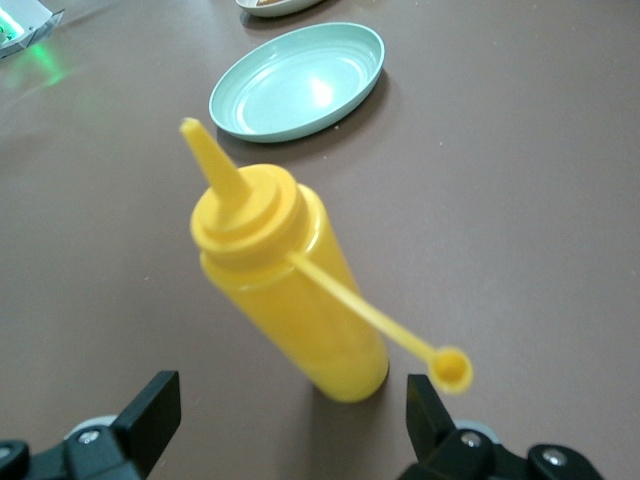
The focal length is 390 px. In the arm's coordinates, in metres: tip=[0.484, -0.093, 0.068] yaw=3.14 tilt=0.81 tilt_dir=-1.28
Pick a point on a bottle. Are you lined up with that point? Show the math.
Bottle: at (256, 217)
Going straight down, the gripper lands at: (341, 420)
Error right in the image ≈ 0.016 m, after correcting for the viewing angle (in raw pixels, the point is left of the landing spot)
Error up in the image ≈ 0.022 m
Image right, in the arm's axes = (cos(yaw), sin(yaw)) = (cos(3.14), sin(3.14)) = (-1.000, 0.002)
Image up, in the arm's axes = (-sin(yaw), cos(yaw)) = (-0.002, -1.000)
Move = error right * image right + error up * image up = 0.016 * (-1.000, 0.002) + 0.022 * (-0.002, -1.000) = (-0.016, -0.022) m
Target = tip + move = (0.484, -0.093) + (-0.016, -0.022) = (0.468, -0.115) m
Length of the move = sqrt((-0.016)^2 + (-0.022)^2) = 0.027 m
Lined up (within 0.02 m)? 0.027 >= 0.02, so no
